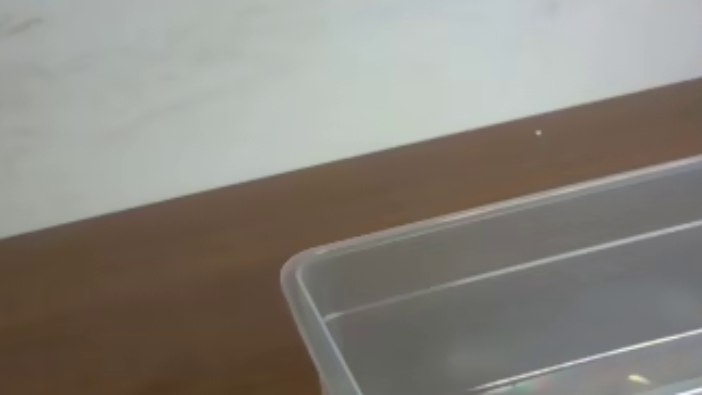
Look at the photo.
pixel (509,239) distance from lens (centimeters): 32
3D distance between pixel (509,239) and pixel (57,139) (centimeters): 43
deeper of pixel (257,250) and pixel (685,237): pixel (257,250)
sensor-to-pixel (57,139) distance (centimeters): 59
